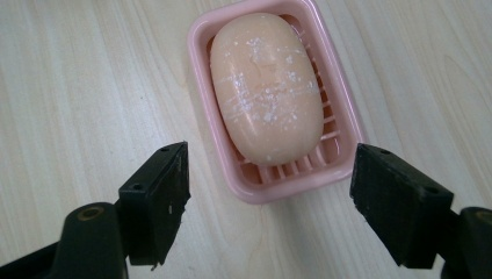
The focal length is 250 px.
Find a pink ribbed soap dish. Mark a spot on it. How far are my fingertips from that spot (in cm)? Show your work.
Where the fingertips would meet: at (265, 154), depth: about 11.2 cm
Pink ribbed soap dish: at (344, 116), depth: about 14.8 cm
Ahead = object depth - fingertip depth = 14.8 - 11.2 = 3.6 cm
Right of the fingertips: about 4.9 cm
Down from the fingertips: about -2.0 cm
Distance = sqrt(ahead^2 + right^2 + down^2) = sqrt(3.6^2 + 4.9^2 + (-2.0)^2) = 6.4 cm
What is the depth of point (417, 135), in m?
0.17
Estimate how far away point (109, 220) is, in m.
0.06
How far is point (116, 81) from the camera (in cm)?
19.1
